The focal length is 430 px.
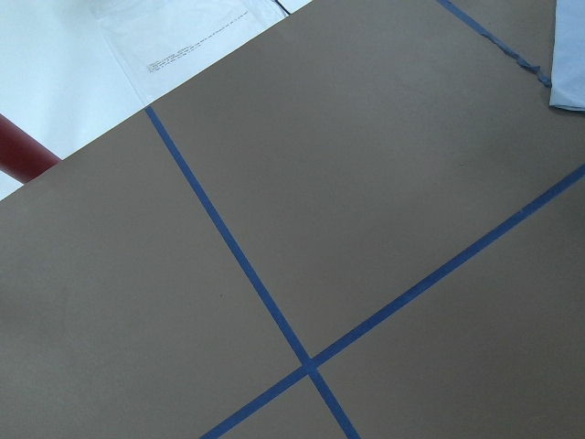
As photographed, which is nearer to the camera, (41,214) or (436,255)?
(436,255)

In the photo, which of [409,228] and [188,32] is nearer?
[409,228]

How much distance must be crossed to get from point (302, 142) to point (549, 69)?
0.986 feet

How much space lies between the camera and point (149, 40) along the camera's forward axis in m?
0.775

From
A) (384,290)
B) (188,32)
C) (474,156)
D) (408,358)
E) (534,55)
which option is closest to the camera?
(408,358)

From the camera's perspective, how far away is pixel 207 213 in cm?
50.0

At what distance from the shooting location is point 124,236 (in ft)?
1.665

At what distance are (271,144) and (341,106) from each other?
0.324ft

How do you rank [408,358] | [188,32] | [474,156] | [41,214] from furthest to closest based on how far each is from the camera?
[188,32] → [41,214] → [474,156] → [408,358]

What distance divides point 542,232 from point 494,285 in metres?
0.075

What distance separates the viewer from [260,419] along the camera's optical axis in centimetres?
40.7

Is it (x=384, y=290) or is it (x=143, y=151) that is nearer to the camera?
(x=384, y=290)

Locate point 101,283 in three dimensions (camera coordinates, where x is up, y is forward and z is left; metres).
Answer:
(-0.070, 0.489, 0.221)

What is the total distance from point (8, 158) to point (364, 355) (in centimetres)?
53.1

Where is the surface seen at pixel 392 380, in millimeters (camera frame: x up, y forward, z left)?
(-149, 401, -94)

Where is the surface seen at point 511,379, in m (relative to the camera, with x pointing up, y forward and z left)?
(-0.142, 0.385, -0.198)

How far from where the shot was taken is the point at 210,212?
0.500 m

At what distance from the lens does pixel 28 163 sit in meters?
0.598

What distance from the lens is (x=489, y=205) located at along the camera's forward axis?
0.447 metres

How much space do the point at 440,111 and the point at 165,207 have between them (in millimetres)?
345

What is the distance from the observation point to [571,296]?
400 millimetres

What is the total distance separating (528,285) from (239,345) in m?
0.292

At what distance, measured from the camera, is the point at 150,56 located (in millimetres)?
760
